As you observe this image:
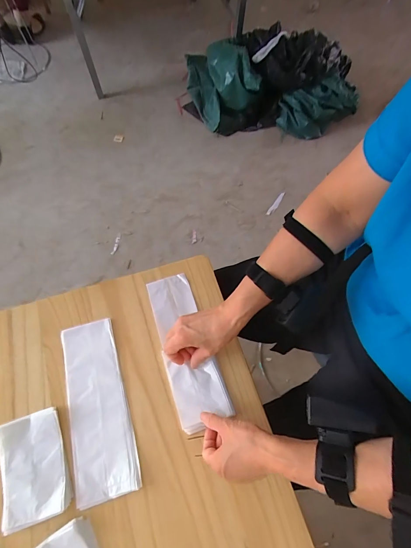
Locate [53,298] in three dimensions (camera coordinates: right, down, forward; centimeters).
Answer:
(-26.1, 4.2, 50.2)

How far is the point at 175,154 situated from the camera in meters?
1.236

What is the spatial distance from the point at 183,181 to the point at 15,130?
750 millimetres

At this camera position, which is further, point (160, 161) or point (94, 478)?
point (160, 161)

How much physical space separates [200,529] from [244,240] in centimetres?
85.5

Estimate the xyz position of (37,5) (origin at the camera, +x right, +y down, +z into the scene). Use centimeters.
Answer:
(-88.1, -140.9, 154.0)

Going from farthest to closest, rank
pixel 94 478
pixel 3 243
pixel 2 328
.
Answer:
pixel 3 243 > pixel 2 328 > pixel 94 478

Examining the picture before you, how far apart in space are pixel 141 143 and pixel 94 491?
3.894ft

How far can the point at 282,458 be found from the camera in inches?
12.36

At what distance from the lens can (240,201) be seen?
3.801 feet

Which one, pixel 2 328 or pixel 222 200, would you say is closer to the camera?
pixel 2 328

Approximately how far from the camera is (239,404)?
450mm

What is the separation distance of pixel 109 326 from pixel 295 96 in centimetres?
122.0

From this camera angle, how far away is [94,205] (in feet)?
3.705

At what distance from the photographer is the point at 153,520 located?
0.384 meters

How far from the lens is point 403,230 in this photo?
293 mm

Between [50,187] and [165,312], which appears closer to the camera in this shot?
[165,312]

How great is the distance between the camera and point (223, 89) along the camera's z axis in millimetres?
1224

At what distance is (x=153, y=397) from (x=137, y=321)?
0.406 ft

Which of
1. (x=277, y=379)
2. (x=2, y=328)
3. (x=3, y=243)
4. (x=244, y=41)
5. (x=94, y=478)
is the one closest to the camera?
(x=94, y=478)

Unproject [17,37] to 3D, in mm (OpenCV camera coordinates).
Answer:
(-982, -1233, 1529)

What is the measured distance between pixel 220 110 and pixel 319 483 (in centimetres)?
128.5

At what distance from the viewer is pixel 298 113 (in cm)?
122.0
